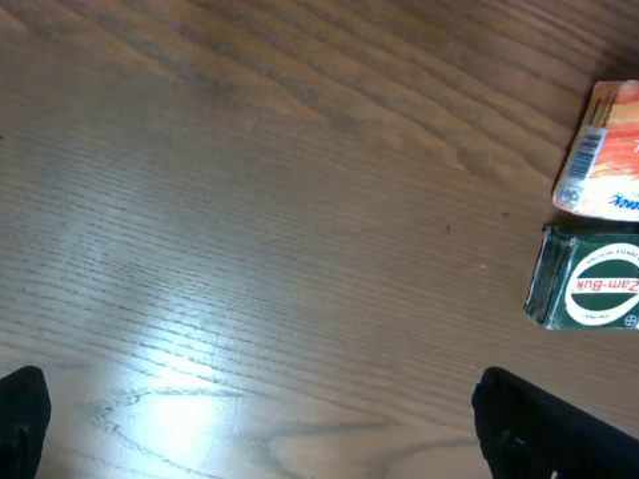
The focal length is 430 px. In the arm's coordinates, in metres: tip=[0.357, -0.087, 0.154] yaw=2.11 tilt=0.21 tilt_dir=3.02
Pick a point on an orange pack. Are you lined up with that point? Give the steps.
Orange pack: at (614, 181)
Spot straight below the gripper: (219, 217)
Error right in the picture ≈ 0.220 m
Error up in the picture ≈ 0.025 m
Picture right, in the arm's axes = (cos(yaw), sin(yaw)) = (cos(2.11), sin(2.11)) = (-0.513, 0.858)
Picture up, in the arm's axes = (-sin(yaw), cos(yaw)) = (-0.858, -0.513)
Move = error right × picture right + error up × picture up = 0.220 × (-0.513, 0.858) + 0.025 × (-0.858, -0.513) = (-0.134, 0.176) m
Goal = tip + move = (0.357, -0.087) + (-0.134, 0.176) = (0.223, 0.089) m
Length of the move = √((-0.134)² + 0.176²) = 0.221 m
Lined up (within 0.02 m)? 0.221 ≥ 0.02, so no
